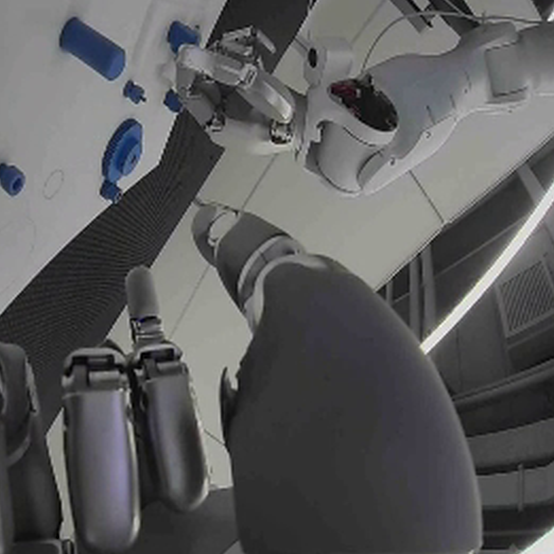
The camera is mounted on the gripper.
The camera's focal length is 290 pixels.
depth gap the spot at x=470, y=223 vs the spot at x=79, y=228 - 252 cm
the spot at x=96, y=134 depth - 22 cm
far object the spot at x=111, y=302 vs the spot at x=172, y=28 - The spot at x=111, y=302
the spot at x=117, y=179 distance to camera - 29 cm
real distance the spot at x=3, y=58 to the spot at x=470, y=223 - 354 cm
